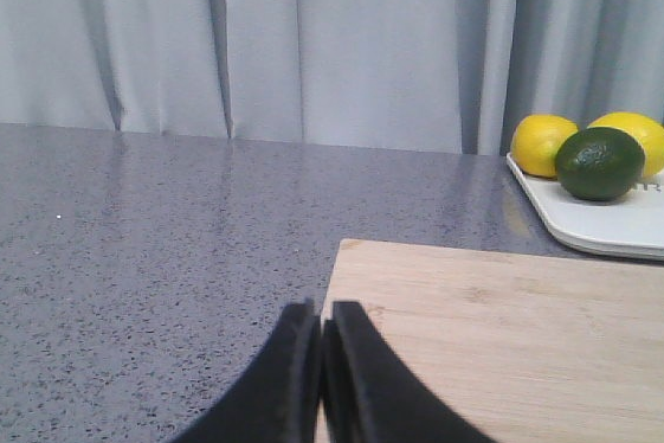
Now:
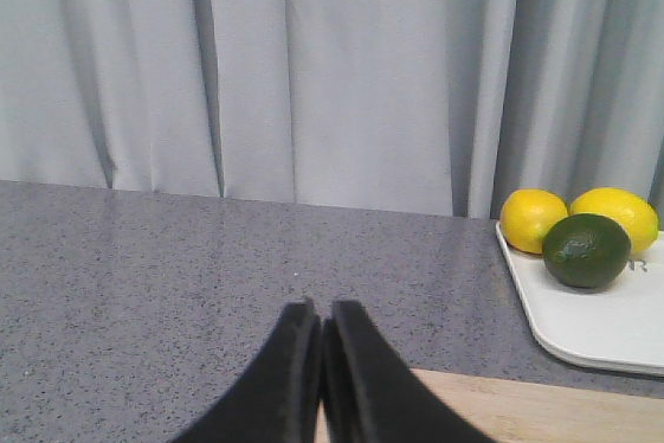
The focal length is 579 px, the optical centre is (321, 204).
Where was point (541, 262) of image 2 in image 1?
[555, 183]
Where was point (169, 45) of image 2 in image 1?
out of view
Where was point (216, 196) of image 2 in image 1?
[224, 136]
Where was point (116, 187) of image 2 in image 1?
[124, 129]
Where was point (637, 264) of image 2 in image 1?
[650, 186]
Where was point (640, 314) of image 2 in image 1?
[657, 219]
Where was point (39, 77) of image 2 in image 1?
[48, 17]
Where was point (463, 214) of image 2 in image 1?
[472, 151]
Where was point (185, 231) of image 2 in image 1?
[194, 162]
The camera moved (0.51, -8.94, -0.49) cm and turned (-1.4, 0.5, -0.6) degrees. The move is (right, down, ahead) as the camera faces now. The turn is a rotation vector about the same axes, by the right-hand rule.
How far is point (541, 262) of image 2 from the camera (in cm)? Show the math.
In image 1: (555, 183)
Lens distortion: small
Without the rotation = (555, 183) rotated by (1.4, -0.5, 0.6) degrees = (550, 171)
Shift in y = 171 - 262 = -91 px
Pixels from centre = 171 - 204 = -33 px
Depth = (focal length * move down - pixels from centre * move ahead) / shift = (579 * (-8.94) - (-33) * (-0.49)) / (-91) = (-5176.26 - 16.17) / (-91) = -5192.43 / (-91) = 57.1 cm
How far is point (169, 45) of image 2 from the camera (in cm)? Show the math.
In image 1: out of view, so can't triangulate
Depth by eye ~ 64.0 cm
